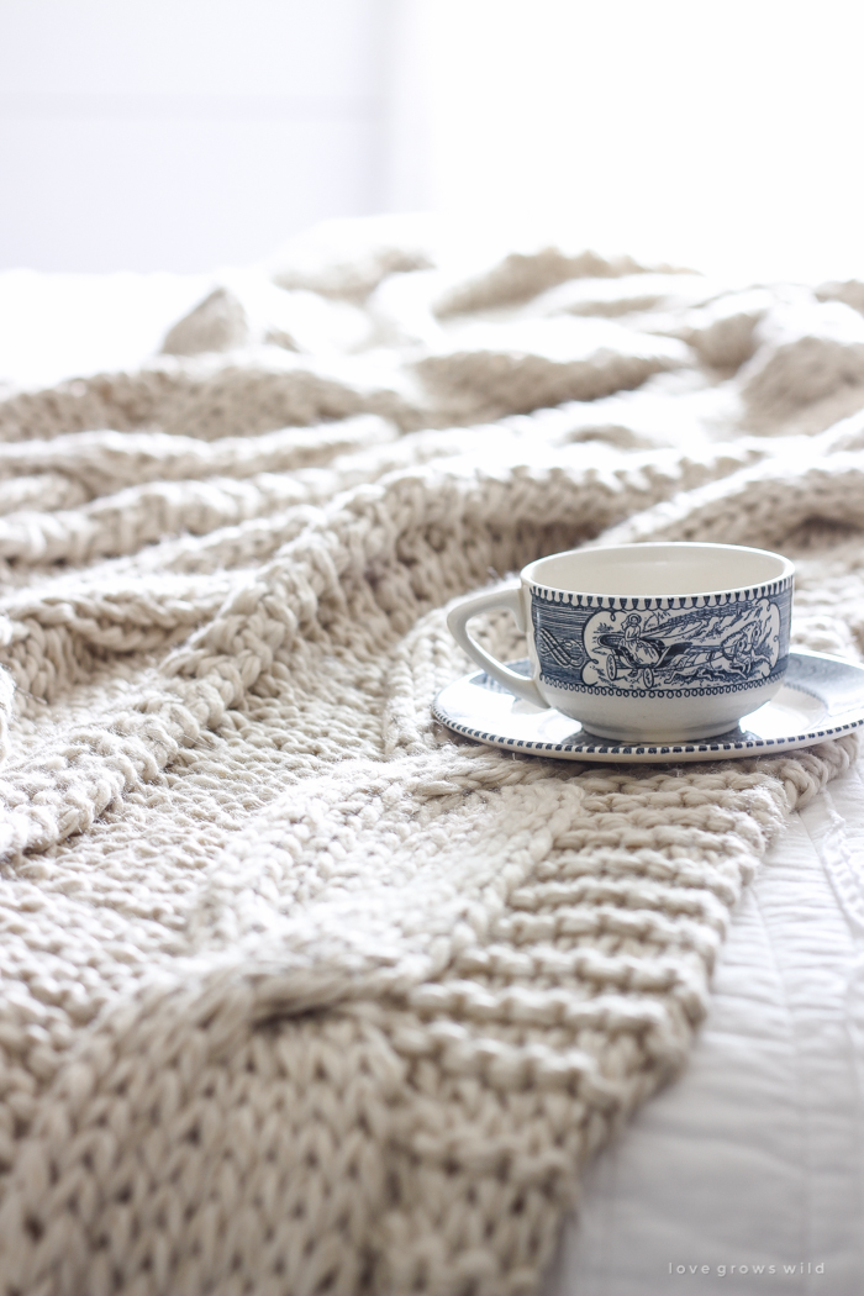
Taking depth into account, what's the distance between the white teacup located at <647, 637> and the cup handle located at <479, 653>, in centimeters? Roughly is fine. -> About 8 centimeters, straight-line.
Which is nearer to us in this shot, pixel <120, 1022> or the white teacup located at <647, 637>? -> Should be pixel <120, 1022>.
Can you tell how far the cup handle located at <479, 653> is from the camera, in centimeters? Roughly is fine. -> Around 61 centimeters.
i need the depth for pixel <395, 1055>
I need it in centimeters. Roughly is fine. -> 44 centimeters or so.
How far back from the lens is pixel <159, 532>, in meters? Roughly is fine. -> Looks like 0.79 meters.
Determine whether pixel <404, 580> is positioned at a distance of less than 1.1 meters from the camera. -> Yes
